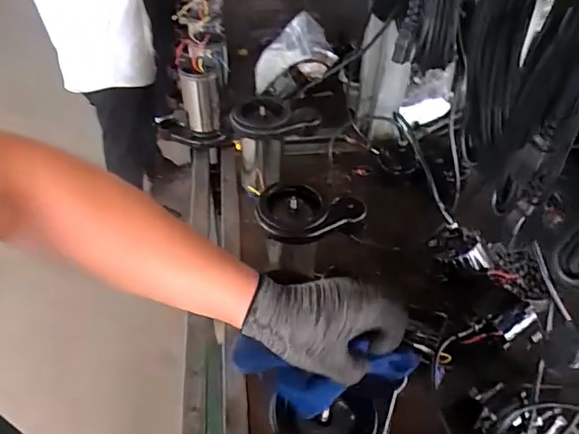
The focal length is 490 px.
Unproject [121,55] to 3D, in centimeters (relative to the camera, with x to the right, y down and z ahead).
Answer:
(-48.9, -47.1, 140.2)

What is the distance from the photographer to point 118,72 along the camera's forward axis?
1.438m

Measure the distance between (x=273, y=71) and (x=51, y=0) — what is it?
2.072 ft

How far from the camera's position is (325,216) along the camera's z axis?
2.461 feet

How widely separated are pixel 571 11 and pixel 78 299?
1.528m

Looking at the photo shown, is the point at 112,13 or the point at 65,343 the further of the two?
the point at 65,343

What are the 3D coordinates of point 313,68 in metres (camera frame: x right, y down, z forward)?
(0.060, -0.376, 1.256)

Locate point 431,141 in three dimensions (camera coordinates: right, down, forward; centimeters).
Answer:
(32.4, -17.3, 115.3)

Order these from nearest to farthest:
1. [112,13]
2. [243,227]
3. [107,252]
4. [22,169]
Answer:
1. [22,169]
2. [107,252]
3. [243,227]
4. [112,13]

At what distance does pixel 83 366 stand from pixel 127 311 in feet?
0.688

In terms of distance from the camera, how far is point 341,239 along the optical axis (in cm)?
95.9

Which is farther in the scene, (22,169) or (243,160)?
(243,160)

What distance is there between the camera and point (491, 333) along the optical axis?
0.738 metres

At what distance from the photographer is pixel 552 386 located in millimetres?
680

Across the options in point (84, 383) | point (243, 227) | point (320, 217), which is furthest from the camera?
point (84, 383)

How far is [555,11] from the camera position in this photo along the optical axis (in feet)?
1.389

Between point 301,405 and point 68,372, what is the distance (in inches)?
46.22

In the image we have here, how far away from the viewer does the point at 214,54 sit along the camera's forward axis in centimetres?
106.7

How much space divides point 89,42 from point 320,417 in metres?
1.235

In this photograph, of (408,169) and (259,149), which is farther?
(259,149)

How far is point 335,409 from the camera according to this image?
55.7cm

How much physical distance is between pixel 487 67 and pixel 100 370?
1407 millimetres

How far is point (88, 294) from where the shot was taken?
152.9cm
